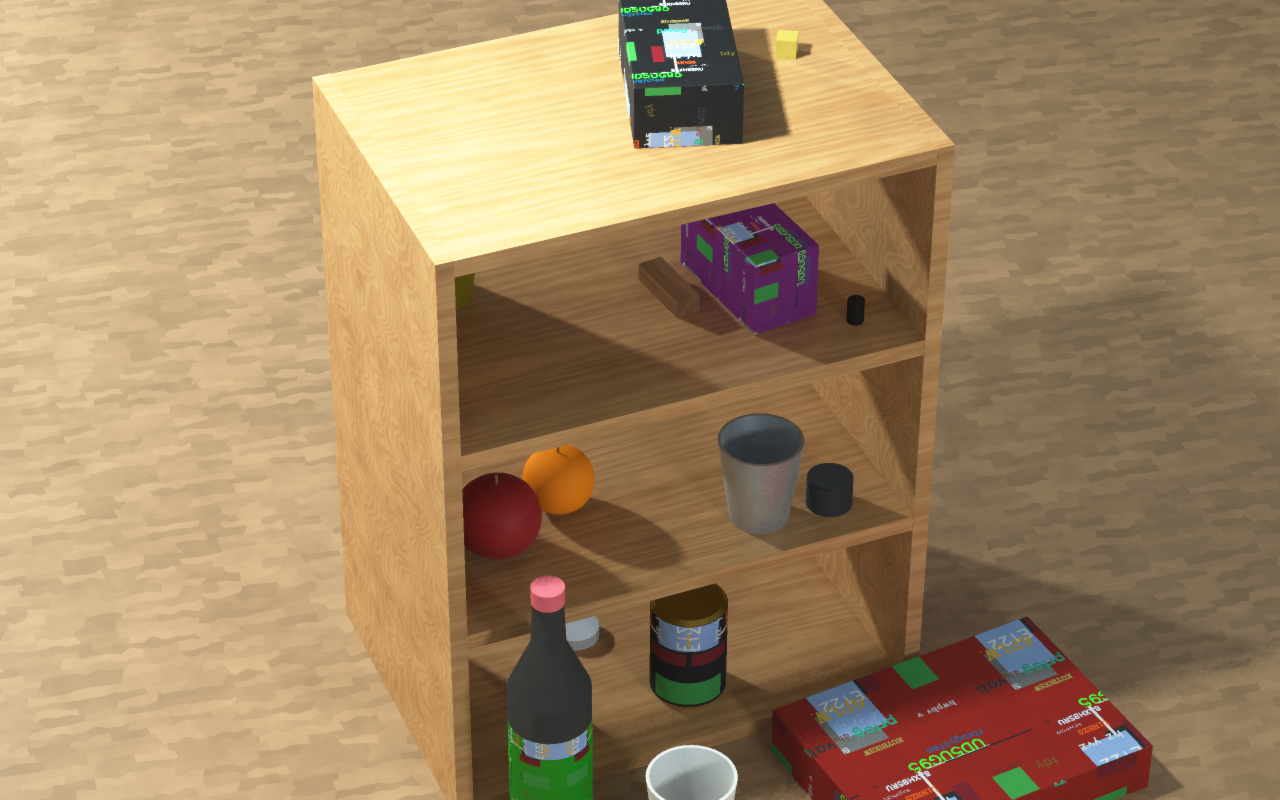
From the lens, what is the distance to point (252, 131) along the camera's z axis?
409.5 cm

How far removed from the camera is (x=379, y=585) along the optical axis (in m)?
3.214

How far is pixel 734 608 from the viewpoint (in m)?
3.359

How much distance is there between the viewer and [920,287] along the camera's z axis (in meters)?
3.014

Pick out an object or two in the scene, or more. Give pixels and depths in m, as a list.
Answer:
- bottle [549, 708]: 2.981 m
- cap [829, 489]: 3.136 m

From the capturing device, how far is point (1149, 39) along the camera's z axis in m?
4.275

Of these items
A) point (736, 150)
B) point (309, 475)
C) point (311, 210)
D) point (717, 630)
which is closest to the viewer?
point (736, 150)

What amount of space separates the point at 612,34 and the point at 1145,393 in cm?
90.2

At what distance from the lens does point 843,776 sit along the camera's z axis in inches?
122.52

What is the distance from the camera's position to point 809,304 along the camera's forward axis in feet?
10.010

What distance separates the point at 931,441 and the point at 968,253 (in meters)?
0.818

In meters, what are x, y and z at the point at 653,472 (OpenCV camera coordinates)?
(0.013, 0.069, 3.205)

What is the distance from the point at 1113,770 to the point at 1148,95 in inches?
50.00

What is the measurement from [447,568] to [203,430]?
0.732 m

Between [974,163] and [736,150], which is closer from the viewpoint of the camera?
[736,150]

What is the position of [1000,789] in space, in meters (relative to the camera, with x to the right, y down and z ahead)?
(0.331, 0.357, 3.099)

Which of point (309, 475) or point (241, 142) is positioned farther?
point (241, 142)

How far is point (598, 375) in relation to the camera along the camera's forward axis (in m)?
2.987
